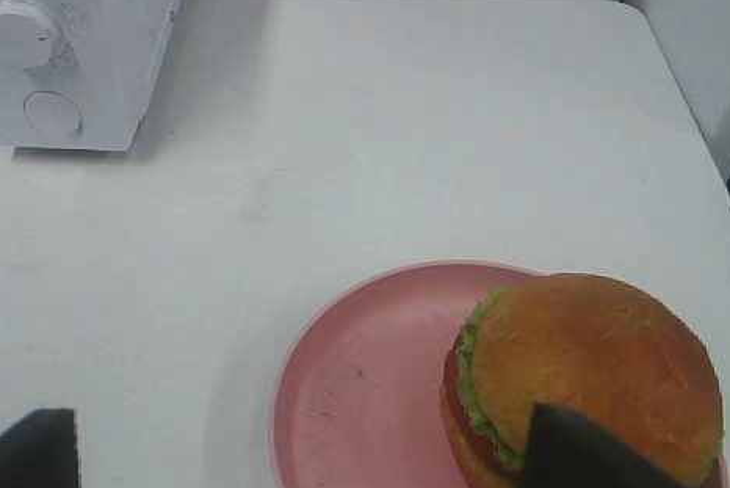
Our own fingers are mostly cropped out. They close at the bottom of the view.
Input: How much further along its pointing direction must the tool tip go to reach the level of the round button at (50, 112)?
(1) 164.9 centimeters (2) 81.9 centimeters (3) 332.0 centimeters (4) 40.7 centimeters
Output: (4)
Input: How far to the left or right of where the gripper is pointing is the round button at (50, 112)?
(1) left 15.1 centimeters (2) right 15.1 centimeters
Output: (1)
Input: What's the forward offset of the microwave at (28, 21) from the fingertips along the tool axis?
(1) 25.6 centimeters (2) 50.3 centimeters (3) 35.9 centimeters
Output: (3)
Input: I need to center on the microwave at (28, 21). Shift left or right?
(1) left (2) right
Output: (1)
